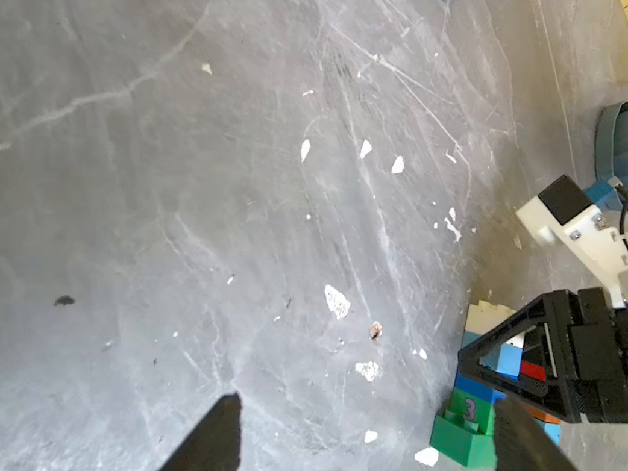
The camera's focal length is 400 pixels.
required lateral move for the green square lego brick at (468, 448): right
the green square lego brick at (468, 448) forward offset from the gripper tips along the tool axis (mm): 102
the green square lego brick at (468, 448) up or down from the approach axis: down
